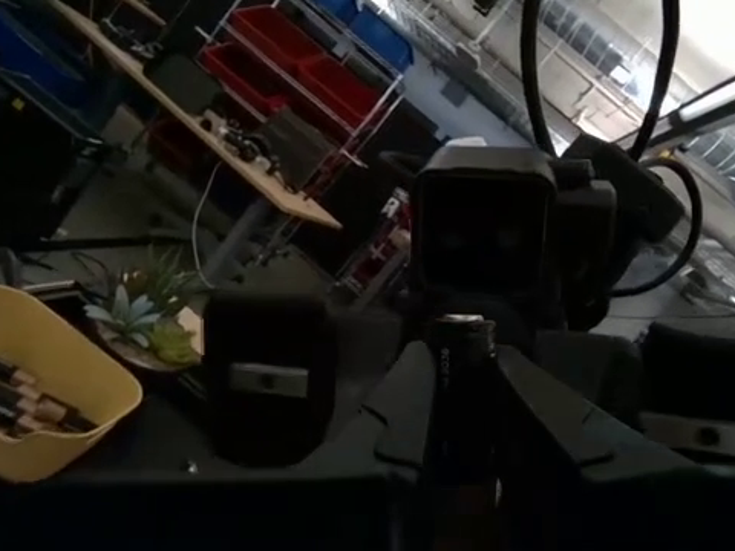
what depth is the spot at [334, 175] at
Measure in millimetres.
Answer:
3438
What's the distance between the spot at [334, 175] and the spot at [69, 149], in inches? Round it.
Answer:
67
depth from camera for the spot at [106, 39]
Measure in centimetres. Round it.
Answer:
275
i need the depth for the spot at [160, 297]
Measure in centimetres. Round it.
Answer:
49
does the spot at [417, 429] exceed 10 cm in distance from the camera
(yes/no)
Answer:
no
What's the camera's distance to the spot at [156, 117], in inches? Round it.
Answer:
139
